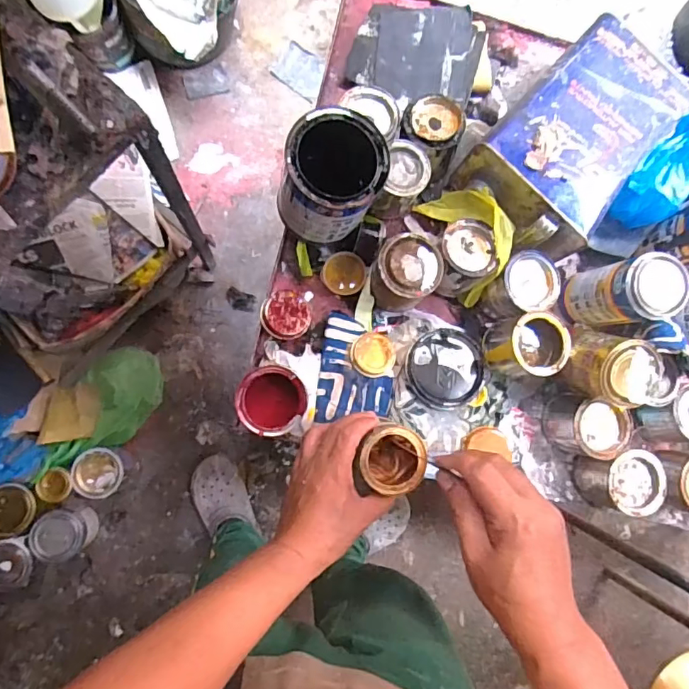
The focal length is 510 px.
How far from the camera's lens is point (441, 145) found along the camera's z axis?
58.8cm

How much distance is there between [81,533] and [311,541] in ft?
2.816

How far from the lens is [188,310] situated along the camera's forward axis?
1254 mm

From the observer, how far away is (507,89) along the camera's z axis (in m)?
0.696

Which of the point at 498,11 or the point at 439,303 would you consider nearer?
the point at 439,303

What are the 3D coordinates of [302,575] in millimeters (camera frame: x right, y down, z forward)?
(-37, 200, 445)

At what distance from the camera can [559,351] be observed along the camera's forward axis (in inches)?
23.46

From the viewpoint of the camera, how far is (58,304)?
3.202ft

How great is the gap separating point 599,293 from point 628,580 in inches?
38.09

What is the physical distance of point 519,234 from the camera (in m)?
0.609

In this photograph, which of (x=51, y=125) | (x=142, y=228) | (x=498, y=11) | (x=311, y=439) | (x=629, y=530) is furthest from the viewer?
(x=498, y=11)

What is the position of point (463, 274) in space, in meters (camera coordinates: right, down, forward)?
(0.138, -0.081, 0.593)

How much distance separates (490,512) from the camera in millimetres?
356

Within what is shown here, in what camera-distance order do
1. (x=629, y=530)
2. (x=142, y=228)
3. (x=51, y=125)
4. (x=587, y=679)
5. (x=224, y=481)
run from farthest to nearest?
(x=629, y=530) → (x=224, y=481) → (x=142, y=228) → (x=51, y=125) → (x=587, y=679)

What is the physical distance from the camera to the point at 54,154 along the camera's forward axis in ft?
1.907

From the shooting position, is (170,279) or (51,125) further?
(170,279)

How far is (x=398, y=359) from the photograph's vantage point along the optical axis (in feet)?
2.043

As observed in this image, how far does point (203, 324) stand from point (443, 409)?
2.646ft

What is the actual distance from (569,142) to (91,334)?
90.8cm

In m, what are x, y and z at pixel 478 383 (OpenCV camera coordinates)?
(0.163, 0.048, 0.624)

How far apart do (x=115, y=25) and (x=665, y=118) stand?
1183mm

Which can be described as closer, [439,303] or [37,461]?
[439,303]

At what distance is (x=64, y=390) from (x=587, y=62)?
3.459ft
